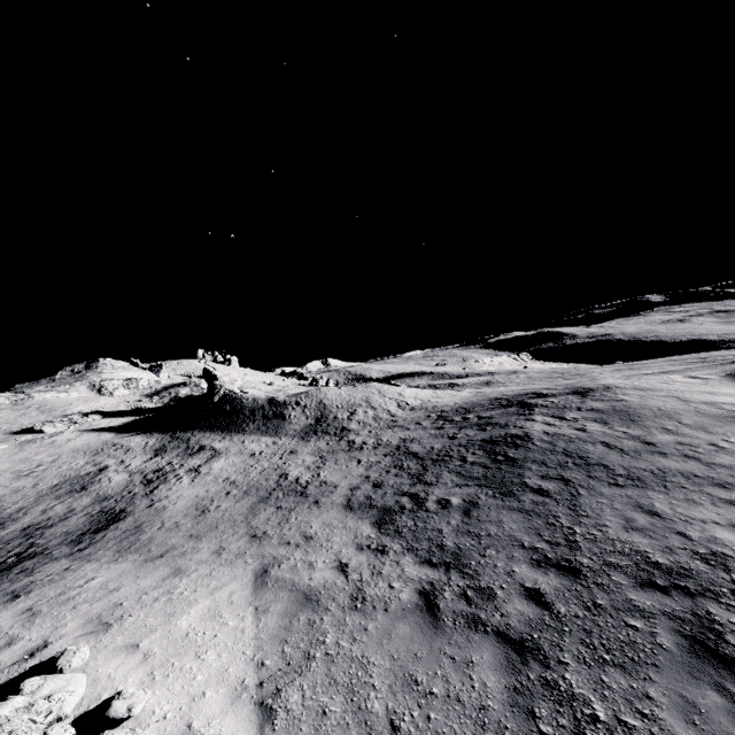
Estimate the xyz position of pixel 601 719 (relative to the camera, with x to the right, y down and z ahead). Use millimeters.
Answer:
(2909, 4381, 4574)

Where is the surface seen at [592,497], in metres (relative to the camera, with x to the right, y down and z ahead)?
(5.89, 3.42, 9.63)

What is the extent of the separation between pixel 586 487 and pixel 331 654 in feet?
25.9

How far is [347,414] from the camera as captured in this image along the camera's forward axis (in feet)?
94.3

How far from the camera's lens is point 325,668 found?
19.5 feet

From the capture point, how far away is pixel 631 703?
468 cm

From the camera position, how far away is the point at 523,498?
10.1 metres

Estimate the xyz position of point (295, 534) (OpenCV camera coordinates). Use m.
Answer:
(-2.08, 4.85, 10.66)

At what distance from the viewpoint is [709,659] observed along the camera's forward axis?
16.5ft

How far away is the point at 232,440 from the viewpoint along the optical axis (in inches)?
1059

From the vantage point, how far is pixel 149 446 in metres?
28.5

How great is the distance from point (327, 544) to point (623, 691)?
261 inches

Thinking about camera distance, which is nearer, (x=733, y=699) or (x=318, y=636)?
(x=733, y=699)

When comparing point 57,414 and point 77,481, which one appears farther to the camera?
point 57,414

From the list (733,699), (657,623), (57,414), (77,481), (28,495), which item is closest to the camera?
(733,699)

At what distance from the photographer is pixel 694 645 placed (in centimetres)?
524

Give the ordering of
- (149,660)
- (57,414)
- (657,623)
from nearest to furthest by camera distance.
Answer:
(657,623)
(149,660)
(57,414)

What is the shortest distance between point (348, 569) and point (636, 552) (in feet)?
19.6

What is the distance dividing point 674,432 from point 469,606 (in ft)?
37.3

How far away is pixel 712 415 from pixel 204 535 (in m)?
19.0

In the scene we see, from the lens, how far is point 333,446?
21.8m

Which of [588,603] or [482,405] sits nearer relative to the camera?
[588,603]

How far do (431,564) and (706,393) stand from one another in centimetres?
1860
